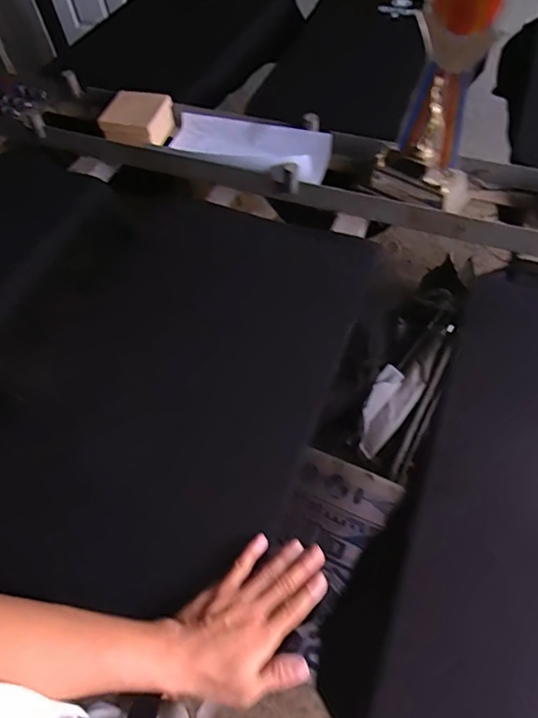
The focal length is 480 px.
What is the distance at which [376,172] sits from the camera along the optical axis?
859mm

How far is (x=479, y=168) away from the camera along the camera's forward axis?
0.880 meters

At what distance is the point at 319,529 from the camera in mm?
1064

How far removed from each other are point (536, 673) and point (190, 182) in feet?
3.149

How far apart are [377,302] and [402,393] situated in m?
0.350

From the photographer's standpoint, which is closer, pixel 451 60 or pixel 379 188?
pixel 451 60

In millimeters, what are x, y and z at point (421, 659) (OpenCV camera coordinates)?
(157, 308, 496)

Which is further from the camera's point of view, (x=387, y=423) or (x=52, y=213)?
(x=387, y=423)

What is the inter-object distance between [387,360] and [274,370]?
46.2 cm

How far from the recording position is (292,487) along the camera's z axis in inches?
44.13

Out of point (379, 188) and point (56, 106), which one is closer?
point (379, 188)

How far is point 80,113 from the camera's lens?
1.093 m

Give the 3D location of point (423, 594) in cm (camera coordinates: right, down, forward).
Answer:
(17.4, 26.3, 53.9)

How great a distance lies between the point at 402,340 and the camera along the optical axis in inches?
57.83

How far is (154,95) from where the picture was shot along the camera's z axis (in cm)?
100.6

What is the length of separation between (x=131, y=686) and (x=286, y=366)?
702 mm

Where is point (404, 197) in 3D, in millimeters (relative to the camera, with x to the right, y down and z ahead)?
(242, -288, 837)

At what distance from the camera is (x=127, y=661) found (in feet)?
1.427

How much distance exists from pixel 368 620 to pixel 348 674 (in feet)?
0.185

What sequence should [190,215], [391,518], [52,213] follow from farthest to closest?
[52,213], [190,215], [391,518]

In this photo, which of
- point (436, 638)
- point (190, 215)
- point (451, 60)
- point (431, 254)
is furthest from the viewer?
point (431, 254)

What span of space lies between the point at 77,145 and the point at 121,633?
943 mm

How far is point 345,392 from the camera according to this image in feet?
4.042
